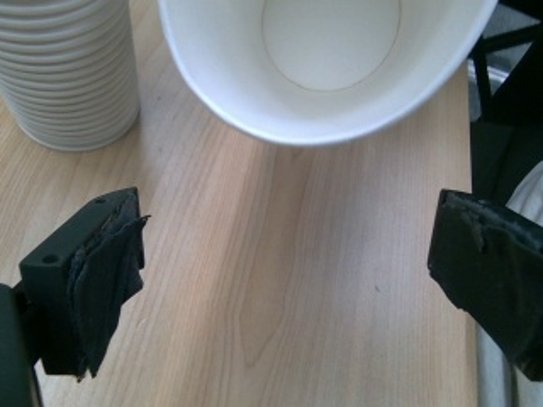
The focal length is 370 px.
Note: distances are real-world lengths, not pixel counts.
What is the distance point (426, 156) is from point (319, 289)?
0.423 ft

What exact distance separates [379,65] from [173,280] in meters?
0.137

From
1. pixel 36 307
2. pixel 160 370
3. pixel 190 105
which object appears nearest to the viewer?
pixel 36 307

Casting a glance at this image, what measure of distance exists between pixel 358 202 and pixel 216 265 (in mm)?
99

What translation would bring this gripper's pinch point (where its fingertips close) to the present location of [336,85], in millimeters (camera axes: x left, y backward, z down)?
(-20, -23, -50)

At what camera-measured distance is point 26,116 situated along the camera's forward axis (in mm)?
179

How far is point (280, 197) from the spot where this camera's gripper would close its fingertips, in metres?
0.110

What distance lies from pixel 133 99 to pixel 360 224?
153 mm

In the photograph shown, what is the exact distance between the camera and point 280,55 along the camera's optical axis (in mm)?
134

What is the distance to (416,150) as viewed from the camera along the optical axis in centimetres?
26.5

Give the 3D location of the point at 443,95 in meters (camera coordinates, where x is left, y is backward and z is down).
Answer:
(-0.135, -0.297, -0.085)

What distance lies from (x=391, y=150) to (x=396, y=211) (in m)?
0.047

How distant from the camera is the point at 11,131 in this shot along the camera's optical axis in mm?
199

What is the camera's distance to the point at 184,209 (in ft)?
0.672

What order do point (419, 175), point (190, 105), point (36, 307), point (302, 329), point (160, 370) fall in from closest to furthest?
point (36, 307), point (160, 370), point (302, 329), point (190, 105), point (419, 175)

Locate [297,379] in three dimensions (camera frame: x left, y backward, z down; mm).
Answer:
(-13, -183, 87)

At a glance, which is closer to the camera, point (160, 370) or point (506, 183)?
point (160, 370)

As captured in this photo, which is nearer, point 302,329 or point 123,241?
point 123,241

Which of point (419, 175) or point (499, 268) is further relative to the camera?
point (419, 175)

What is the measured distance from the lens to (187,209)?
0.674 ft

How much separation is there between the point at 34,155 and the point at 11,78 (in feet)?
0.177

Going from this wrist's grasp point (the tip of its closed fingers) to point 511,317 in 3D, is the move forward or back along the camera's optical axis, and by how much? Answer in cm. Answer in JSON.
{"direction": "back", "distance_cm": 4.6}

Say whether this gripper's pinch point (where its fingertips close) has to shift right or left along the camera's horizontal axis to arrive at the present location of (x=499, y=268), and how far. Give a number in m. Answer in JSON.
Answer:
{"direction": "right", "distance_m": 0.039}

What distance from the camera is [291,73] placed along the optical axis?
136 millimetres

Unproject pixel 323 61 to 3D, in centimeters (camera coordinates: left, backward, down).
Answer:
(-1.9, -13.4, -5.1)

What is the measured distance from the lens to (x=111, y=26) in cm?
15.1

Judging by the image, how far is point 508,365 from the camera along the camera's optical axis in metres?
0.211
